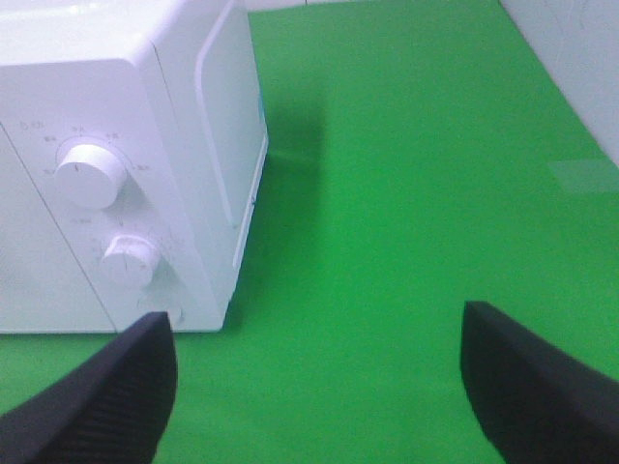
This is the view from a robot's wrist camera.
Work out how the tool tip must move in its own frame to touch the microwave seen at (133,140). [cm] Answer in JSON. Count right and down and forward as positive.
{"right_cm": -9.8, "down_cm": -1.2, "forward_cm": 18.0}
How far away along the pointing direction is the round button seen at (91,176) from the gripper fingertips (cm)? Answer in JSON.
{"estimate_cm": 17.3}
left or right of the jaws: the round button seen at (91,176)
Answer in JSON.
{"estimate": "left"}
